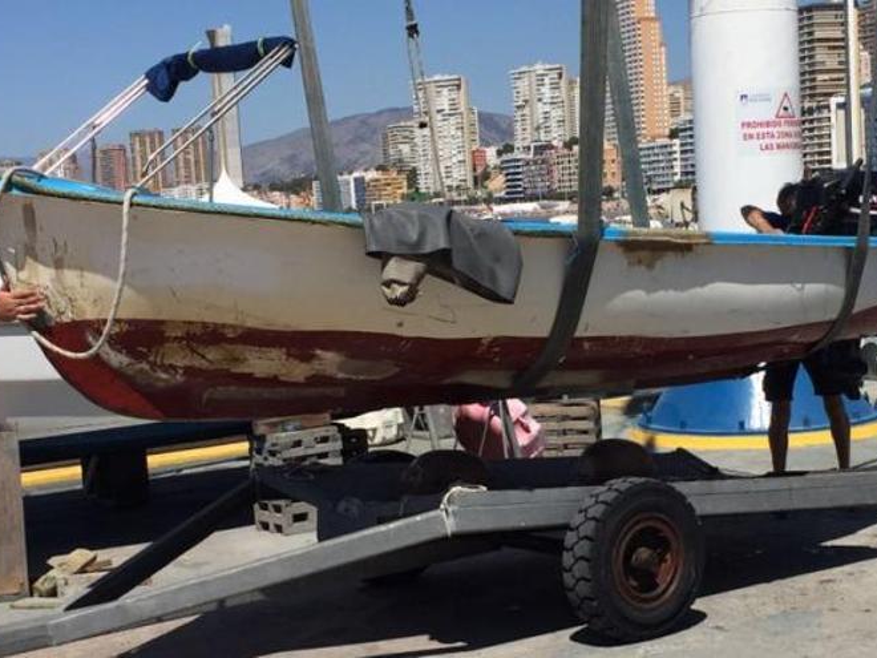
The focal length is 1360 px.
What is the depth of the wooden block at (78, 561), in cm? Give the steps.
Opposite edges: (57, 570), (95, 551)
True size: about 19.8 cm
Apparent size = sqrt((95 - 57)^2 + (570 - 551)^2) = 42 px
Distance = focal length * true size / apparent size = 1360 * 19.8 / 42 = 641.1 cm
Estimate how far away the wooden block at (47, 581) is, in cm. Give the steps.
Opposite edges: (33, 582), (65, 582)
True size: about 14.7 cm
Apparent size = 65 - 33 = 32 px
Distance = focal length * true size / apparent size = 1360 * 14.7 / 32 = 624.8 cm
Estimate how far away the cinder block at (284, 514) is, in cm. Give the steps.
Opposite edges: (253, 517), (316, 517)
True size: about 32.7 cm
Apparent size = 316 - 253 = 63 px
Distance = focal length * true size / apparent size = 1360 * 32.7 / 63 = 705.9 cm
